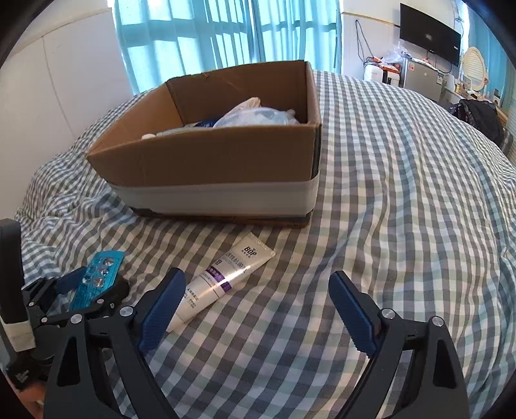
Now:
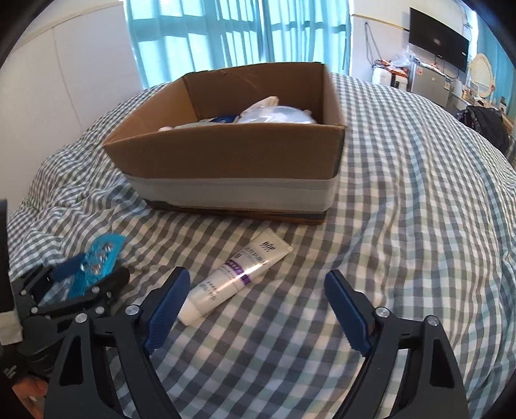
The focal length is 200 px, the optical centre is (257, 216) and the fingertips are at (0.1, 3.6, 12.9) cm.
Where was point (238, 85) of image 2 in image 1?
[221, 88]
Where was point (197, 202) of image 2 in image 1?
[180, 209]
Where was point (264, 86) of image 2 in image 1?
[248, 87]
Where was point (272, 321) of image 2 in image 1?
[253, 328]
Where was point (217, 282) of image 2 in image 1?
[198, 289]
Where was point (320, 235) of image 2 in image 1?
[304, 238]
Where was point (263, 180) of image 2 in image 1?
[240, 185]
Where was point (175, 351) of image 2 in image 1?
[158, 357]
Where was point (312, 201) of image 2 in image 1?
[292, 204]
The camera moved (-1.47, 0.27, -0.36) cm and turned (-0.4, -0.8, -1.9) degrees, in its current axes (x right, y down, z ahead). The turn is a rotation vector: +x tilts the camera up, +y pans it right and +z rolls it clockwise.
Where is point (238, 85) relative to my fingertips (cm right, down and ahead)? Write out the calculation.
In image 1: (221, 88)
Lens distortion: too large to triangulate
Estimated depth ≈ 24.3 cm
Right of the camera ≈ -2.8 cm
Down from the camera ≈ -18.9 cm
Offset = (right, down, depth) − fingertips = (-2.8, -18.9, 24.3) − (0.1, 3.6, 12.9) = (-2.9, -22.5, 11.4) cm
Is that point where the fingertips would close? no
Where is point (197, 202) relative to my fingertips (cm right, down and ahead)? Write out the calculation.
In image 1: (180, 209)
Lens distortion: too large to triangulate
Estimated depth ≈ 18.6 cm
Right of the camera ≈ -5.8 cm
Down from the camera ≈ -1.3 cm
Offset = (right, down, depth) − fingertips = (-5.8, -1.3, 18.6) − (0.1, 3.6, 12.9) = (-5.9, -4.9, 5.7) cm
Is that point where the fingertips would close? no
